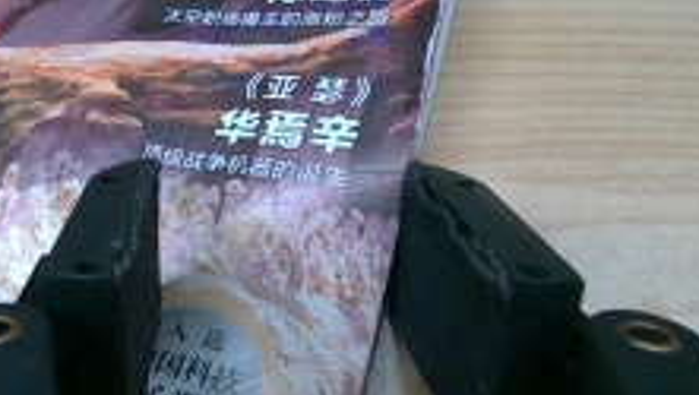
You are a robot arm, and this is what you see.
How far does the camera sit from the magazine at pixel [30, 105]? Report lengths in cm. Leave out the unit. 12.4
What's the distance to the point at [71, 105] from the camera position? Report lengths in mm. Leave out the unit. 124
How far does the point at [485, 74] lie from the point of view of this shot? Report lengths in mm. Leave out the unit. 140
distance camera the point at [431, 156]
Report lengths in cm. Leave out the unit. 12.9
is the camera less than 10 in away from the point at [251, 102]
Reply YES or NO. YES
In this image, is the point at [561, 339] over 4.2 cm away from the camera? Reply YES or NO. YES
